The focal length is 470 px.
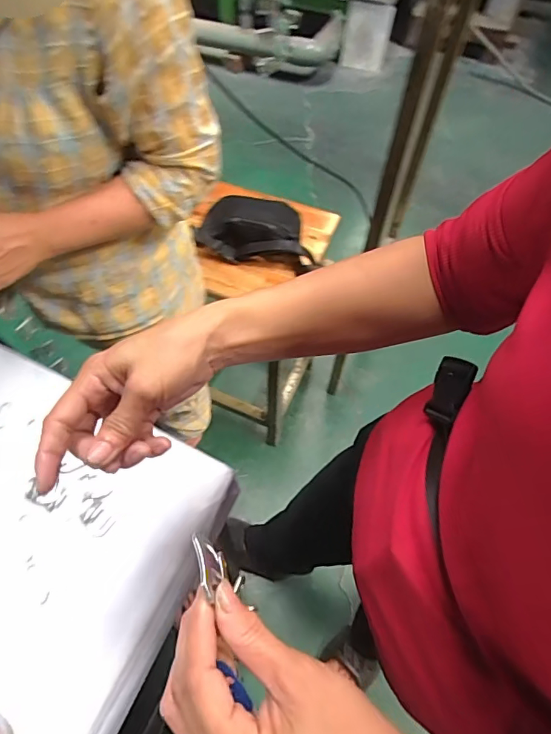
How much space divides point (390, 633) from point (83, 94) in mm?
574

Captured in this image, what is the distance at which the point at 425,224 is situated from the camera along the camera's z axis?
217.7 centimetres

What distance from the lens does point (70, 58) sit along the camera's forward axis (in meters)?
0.430

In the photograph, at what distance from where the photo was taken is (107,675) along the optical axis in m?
0.431

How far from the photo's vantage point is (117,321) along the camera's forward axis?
68.2cm

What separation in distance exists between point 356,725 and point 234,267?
0.771 meters

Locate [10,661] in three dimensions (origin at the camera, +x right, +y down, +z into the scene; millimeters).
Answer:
(-238, 261, 426)

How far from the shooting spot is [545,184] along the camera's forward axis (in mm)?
243

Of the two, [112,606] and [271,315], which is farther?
[112,606]

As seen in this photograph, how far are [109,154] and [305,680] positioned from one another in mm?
531

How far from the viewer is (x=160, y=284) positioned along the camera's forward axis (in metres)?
0.694

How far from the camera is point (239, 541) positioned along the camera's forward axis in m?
1.169

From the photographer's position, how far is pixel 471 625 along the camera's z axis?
31.2cm

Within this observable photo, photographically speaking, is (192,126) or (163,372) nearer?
(163,372)

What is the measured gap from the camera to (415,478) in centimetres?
36.5

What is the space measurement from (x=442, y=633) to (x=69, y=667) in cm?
32.4

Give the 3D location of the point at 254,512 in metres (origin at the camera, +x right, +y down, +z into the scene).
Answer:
(-0.064, 0.400, 1.339)

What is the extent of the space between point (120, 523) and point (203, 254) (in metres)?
0.569

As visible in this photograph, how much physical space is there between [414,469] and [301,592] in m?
0.949

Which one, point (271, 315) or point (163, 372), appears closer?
point (163, 372)

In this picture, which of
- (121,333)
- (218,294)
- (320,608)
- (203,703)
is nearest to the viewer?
(203,703)

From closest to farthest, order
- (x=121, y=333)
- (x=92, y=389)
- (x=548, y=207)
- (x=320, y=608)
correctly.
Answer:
(x=548, y=207) < (x=92, y=389) < (x=121, y=333) < (x=320, y=608)

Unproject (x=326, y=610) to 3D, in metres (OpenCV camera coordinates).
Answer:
(0.117, 0.583, 1.181)
